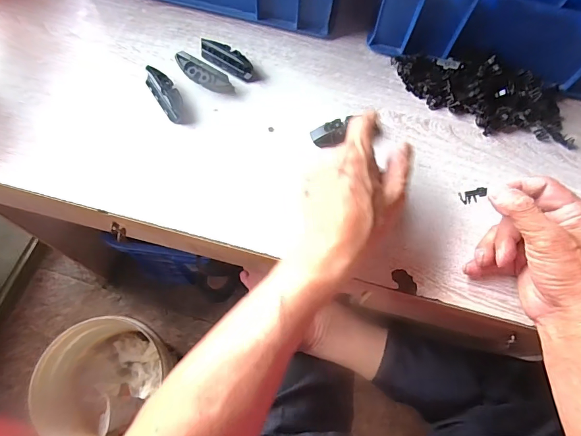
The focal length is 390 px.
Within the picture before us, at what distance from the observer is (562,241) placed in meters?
0.29

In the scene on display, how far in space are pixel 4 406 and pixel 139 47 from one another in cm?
108.6

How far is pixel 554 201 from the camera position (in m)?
0.32

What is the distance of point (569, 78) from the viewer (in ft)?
1.43

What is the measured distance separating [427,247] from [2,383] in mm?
1202

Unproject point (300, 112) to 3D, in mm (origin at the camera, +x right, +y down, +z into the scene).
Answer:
(11, -118, 432)

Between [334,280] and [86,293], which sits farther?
[86,293]

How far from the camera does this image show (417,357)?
51.4 centimetres

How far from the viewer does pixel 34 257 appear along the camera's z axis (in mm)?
1106

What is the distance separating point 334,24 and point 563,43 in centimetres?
25.7

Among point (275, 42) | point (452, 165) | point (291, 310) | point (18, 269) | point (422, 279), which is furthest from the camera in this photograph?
point (18, 269)

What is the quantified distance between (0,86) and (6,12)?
0.11 metres

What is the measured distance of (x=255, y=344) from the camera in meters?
0.29

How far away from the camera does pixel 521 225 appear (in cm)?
30.4

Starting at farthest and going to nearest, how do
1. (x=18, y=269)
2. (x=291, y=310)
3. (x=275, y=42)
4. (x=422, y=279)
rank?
(x=18, y=269)
(x=275, y=42)
(x=422, y=279)
(x=291, y=310)

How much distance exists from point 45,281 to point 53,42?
87.4 centimetres

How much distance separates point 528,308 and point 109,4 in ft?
1.84

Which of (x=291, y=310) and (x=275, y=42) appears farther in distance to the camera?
(x=275, y=42)

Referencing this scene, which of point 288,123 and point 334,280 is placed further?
point 288,123

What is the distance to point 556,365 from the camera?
11.91 inches

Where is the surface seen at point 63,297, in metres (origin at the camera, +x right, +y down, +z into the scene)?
(-0.650, 0.228, 1.105)

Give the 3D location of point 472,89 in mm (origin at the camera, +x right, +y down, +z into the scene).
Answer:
(202, -143, 428)

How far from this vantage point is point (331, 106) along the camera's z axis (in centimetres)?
43.8
